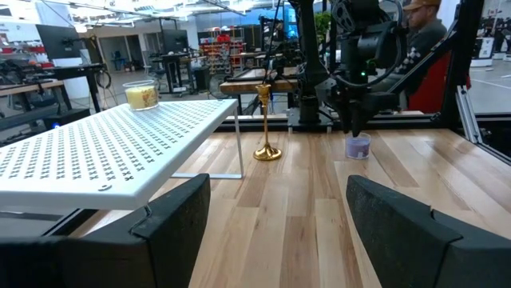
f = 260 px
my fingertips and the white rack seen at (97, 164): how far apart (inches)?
Around 8.1 in to the white rack seen at (97, 164).
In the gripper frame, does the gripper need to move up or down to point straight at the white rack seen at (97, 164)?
To aim directly at the white rack seen at (97, 164), the end effector must shift, in its own frame, down.
